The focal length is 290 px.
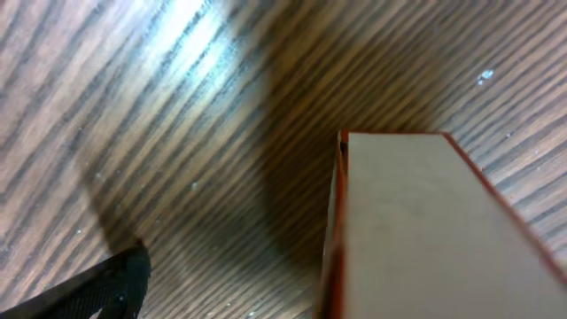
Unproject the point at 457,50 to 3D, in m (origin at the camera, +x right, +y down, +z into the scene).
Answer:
(0.042, -0.026, 0.067)

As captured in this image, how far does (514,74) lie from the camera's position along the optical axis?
70mm

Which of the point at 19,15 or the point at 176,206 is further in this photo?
the point at 176,206

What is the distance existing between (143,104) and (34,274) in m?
0.08

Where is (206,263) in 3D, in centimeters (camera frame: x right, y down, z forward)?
(-2.5, 3.5, 9.6)

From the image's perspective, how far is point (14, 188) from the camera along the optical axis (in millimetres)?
83

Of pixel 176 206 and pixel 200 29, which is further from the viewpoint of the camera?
pixel 176 206

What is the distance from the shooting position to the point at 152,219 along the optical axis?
0.09 metres

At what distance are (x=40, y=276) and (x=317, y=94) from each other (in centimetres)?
11.1

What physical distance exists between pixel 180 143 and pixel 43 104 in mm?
35

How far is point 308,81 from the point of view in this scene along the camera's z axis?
0.07m

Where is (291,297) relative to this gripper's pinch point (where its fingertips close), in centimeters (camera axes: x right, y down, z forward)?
(0.4, 1.5, 0.8)

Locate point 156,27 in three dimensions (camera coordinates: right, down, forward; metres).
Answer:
(-0.028, -0.030, 0.065)

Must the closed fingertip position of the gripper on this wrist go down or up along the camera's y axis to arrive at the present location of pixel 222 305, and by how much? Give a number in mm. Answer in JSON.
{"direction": "down", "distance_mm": 19}

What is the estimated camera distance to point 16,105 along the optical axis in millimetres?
72

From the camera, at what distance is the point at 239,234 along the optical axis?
9.0 cm

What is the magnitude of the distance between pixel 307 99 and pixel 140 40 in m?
0.04

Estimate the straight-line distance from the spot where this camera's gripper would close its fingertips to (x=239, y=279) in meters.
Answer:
0.02

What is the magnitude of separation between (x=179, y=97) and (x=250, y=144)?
0.071 ft

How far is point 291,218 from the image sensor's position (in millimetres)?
88

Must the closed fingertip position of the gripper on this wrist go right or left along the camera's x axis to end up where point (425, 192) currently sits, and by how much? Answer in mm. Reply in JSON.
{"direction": "right", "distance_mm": 29}

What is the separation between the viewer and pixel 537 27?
0.214 ft

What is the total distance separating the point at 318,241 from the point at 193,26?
0.07m

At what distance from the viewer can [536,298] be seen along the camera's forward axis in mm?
40
